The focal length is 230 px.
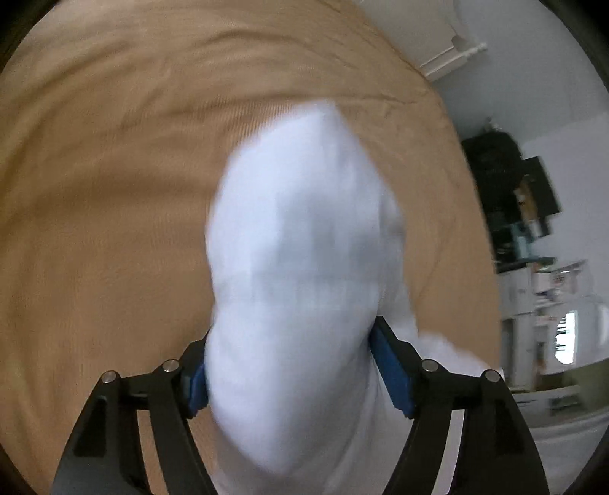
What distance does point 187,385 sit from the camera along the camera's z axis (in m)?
0.067

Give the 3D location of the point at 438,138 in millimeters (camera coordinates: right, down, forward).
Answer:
(404, -343, 535)

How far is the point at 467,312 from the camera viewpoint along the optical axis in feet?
1.327

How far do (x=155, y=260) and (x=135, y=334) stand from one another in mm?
50

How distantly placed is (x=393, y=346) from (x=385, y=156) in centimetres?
29.9

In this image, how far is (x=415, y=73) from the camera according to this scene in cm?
70.4

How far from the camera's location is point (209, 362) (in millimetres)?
81

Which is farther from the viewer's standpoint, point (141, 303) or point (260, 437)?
point (141, 303)

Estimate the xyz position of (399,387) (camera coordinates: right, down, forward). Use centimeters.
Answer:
(3.8, 4.9, 7.4)

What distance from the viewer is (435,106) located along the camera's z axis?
67.9 cm

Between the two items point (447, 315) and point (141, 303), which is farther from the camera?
point (447, 315)

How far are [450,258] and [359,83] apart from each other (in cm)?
36.7

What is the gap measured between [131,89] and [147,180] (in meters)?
0.088

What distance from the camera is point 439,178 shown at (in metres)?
0.439

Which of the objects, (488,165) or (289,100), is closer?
(289,100)

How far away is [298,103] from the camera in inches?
8.45

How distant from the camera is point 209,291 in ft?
0.484
